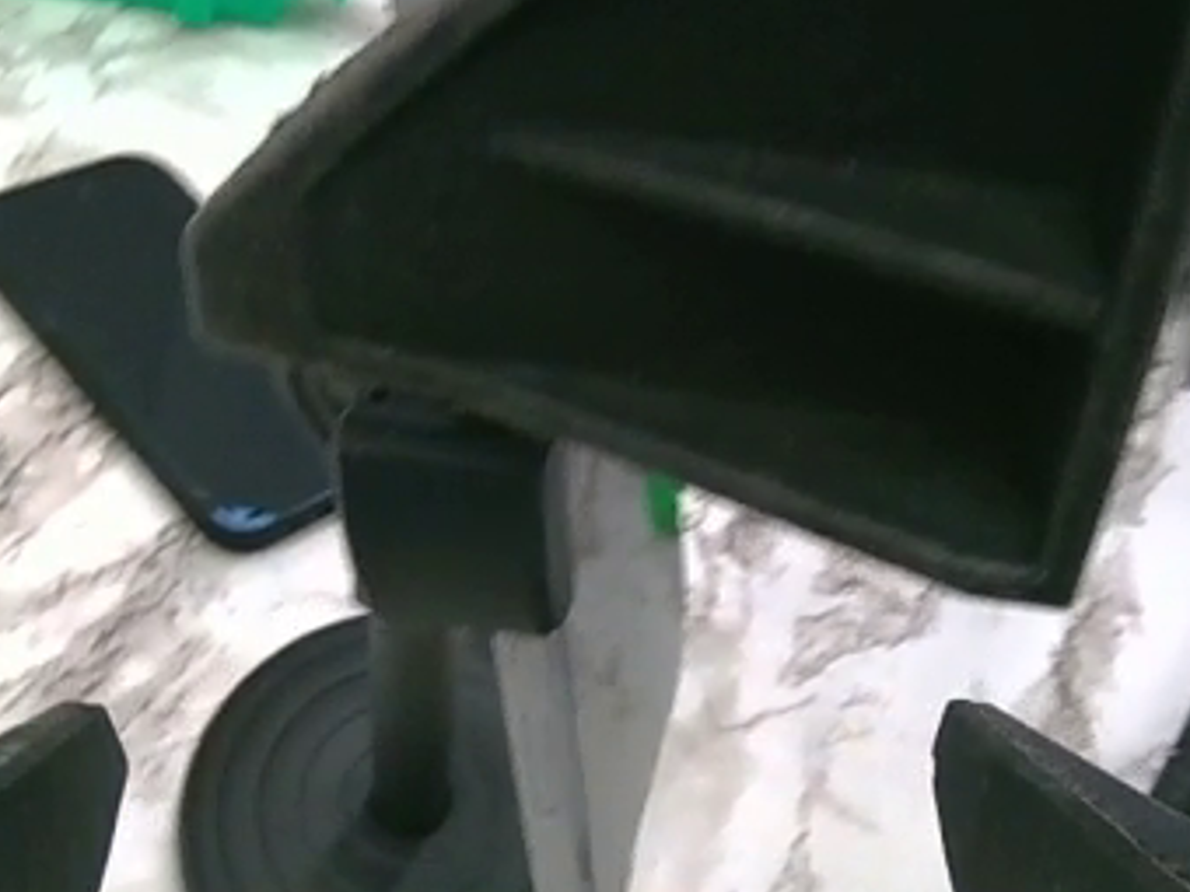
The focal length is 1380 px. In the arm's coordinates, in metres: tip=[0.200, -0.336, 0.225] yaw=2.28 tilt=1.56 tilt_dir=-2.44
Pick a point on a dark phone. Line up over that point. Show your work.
Dark phone: at (75, 246)
Spot straight below the gripper: (527, 736)
Error right in the image ≈ -0.103 m
Error up in the image ≈ 0.270 m
Image right, in the arm's axes = (cos(yaw), sin(yaw)) = (cos(2.28), sin(2.28)) = (-0.651, 0.759)
Image up, in the arm's axes = (-sin(yaw), cos(yaw)) = (-0.759, -0.651)
Move = error right × image right + error up × image up = -0.103 × (-0.651, 0.759) + 0.270 × (-0.759, -0.651) = (-0.138, -0.254) m
Goal = tip + move = (0.200, -0.336) + (-0.138, -0.254) = (0.062, -0.590) m
Distance to move = √((-0.138)² + (-0.254)²) = 0.289 m
Lined up before moving (within 0.02 m)? 0.289 ≥ 0.02, so no
